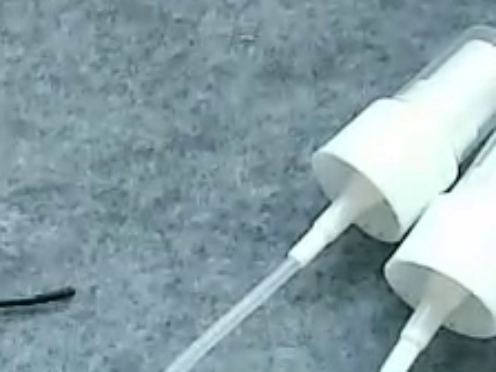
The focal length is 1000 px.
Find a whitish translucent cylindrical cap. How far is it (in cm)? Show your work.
Location: (399, 153)
Opposite edges: (394, 93), (462, 160)
Span in the image = √((462 − 394)² + (160 − 93)²) = 95 px
Actual span ≈ 1.8 cm
Depth = focal length × actual span / span in the image = 1000 × 1.8 / 95 = 18.9 cm
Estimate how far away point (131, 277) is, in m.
0.207
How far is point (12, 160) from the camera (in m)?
0.222
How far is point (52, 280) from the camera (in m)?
0.211
